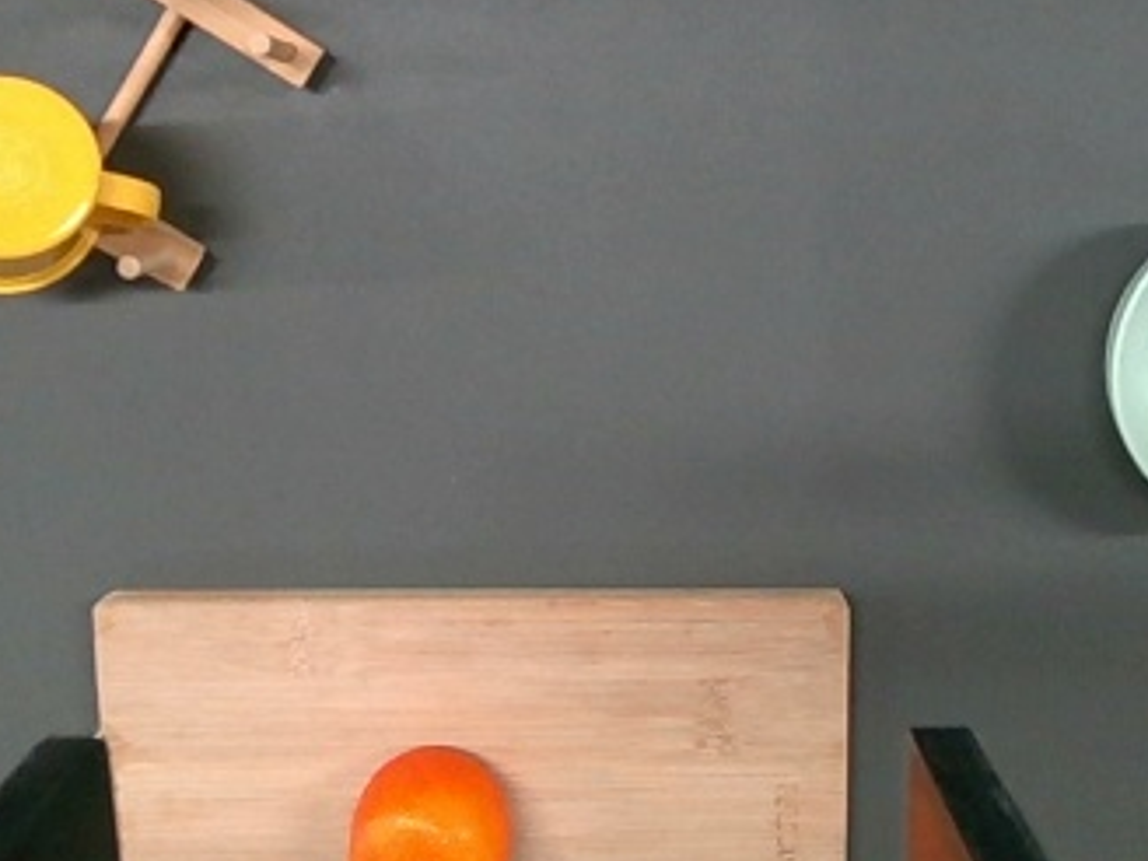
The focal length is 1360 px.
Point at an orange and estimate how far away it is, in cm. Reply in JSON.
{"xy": [432, 827], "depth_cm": 55.1}
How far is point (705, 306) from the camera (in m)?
0.59
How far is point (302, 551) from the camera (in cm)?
60.5
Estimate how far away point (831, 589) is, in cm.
59.5
